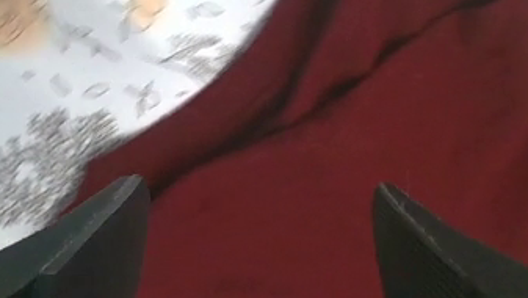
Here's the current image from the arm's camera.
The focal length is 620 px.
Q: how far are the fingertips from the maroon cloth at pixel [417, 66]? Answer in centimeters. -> 12.5
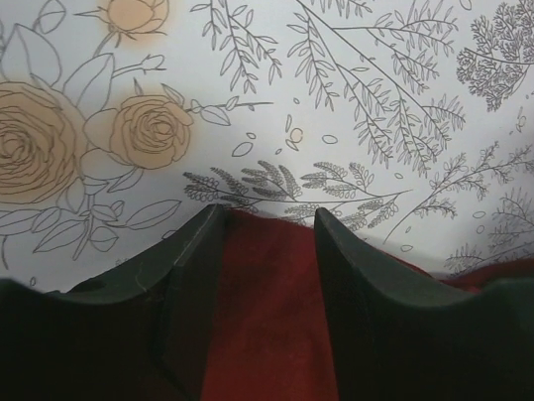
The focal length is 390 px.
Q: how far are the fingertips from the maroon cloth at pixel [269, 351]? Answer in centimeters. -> 6.2
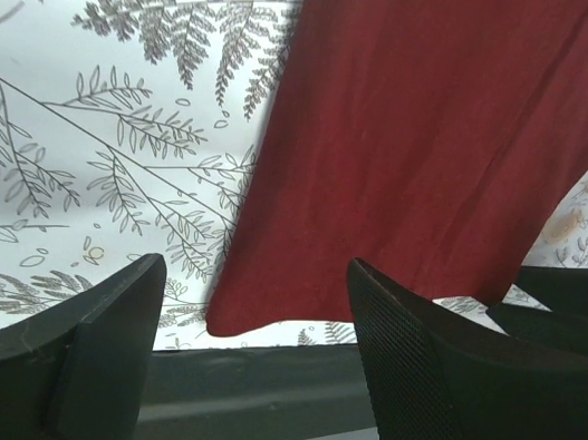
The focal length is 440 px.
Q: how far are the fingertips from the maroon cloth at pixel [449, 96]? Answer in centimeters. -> 11.6
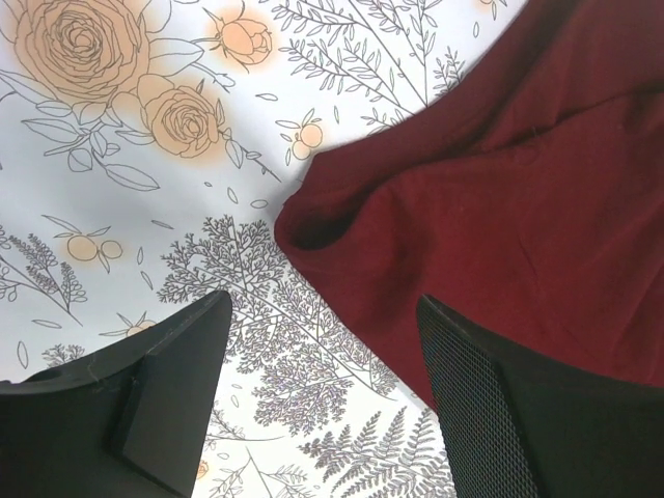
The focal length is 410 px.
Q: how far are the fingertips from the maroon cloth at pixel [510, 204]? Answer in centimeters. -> 11.8
